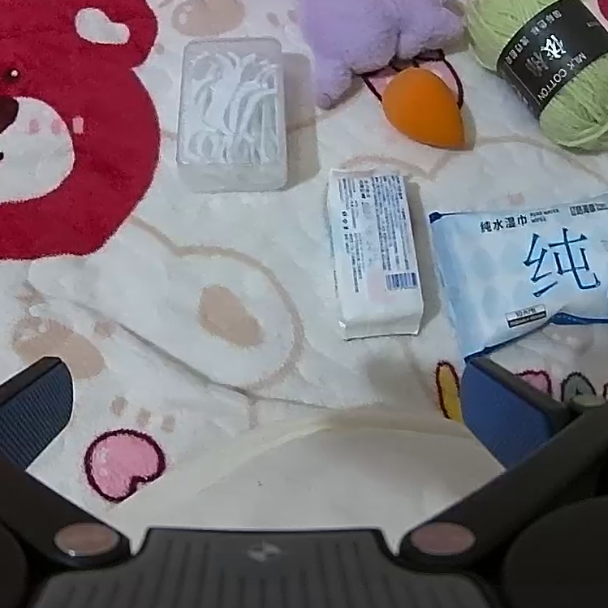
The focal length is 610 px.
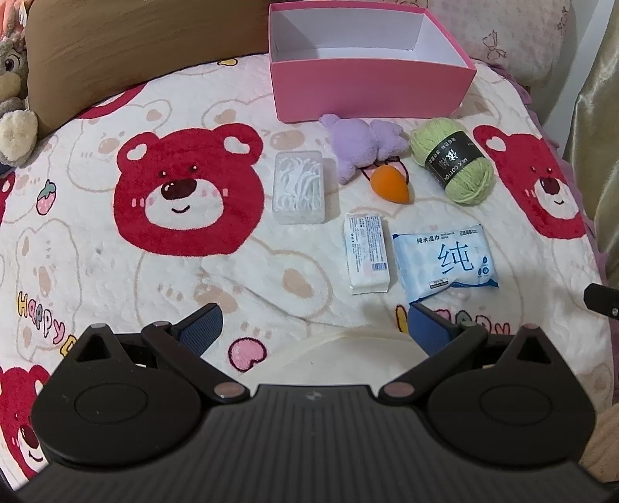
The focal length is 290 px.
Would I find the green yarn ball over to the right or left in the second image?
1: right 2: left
1
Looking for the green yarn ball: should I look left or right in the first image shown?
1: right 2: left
1
